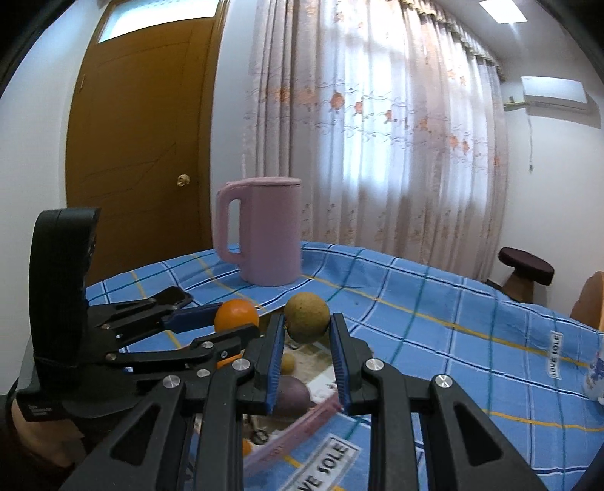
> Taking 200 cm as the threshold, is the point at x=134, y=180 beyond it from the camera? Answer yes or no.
no
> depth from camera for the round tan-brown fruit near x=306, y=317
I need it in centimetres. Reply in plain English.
Its depth is about 10.9 cm.
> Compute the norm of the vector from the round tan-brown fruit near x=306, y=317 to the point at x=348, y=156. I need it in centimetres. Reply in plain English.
Straight line: 115.9 cm.
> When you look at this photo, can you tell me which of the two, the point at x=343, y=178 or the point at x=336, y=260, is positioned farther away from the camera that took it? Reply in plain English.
Farther: the point at x=343, y=178
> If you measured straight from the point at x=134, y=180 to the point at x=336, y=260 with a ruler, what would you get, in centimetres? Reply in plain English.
It's about 97.6 cm.
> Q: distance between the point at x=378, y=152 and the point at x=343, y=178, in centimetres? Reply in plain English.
Best guess: 28.5 cm.
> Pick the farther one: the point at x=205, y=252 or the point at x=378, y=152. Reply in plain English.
The farther one is the point at x=378, y=152.
